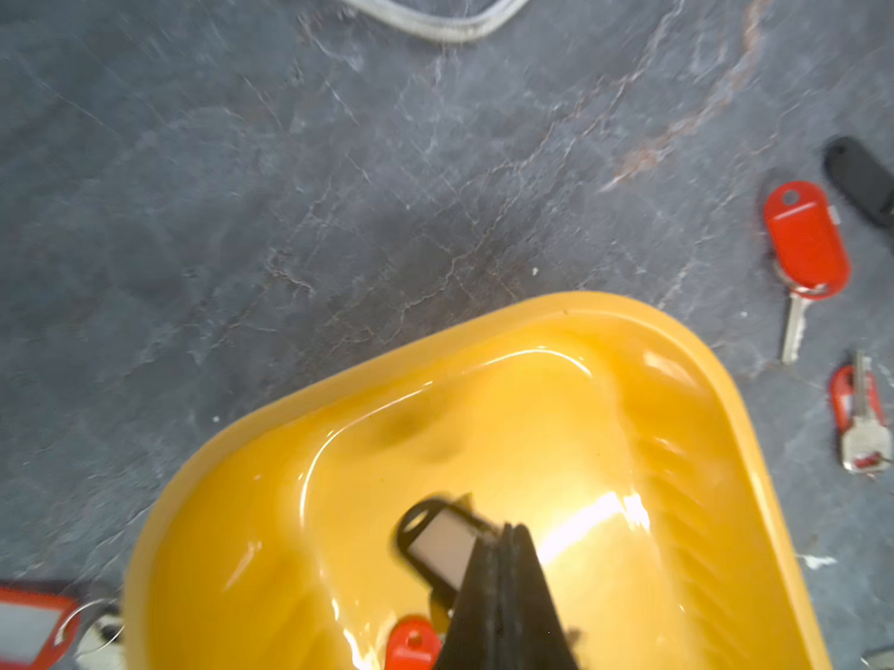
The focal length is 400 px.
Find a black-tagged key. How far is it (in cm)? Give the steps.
Position in the image: (863, 181)
Edge pixels: (850, 199), (882, 165)
Span in the image = sqrt((882 - 850)^2 + (199 - 165)^2) = 47 px
Real span: about 2.2 cm
Depth = focal length * real span / span in the image = 400 * 2.2 / 47 = 18.7 cm
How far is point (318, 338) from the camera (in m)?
0.158
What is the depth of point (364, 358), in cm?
16.0
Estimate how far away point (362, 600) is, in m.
0.158
